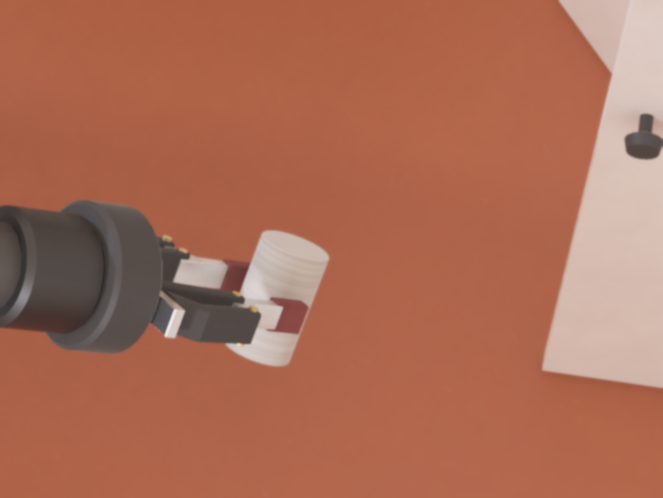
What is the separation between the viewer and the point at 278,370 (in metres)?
2.267

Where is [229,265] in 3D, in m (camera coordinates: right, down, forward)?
(-0.051, 0.008, 1.275)

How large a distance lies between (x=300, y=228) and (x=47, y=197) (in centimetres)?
23.1

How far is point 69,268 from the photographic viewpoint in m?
1.160

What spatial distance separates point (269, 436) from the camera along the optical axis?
2243 mm

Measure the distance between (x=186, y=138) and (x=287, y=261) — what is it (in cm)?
111.5

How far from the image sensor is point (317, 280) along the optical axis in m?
1.265

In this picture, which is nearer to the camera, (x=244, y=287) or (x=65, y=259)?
(x=65, y=259)

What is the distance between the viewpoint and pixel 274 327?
4.095ft

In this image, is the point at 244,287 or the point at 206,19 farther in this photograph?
the point at 206,19

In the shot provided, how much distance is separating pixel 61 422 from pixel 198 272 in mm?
1004

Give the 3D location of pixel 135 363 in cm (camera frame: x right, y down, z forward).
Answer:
(-17.3, 10.1, 226.9)

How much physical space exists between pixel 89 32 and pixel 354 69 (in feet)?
0.821

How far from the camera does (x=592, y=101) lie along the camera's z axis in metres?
2.377

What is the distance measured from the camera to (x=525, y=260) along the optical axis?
231.3 cm

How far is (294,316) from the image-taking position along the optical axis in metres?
1.253

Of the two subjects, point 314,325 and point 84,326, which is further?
point 314,325

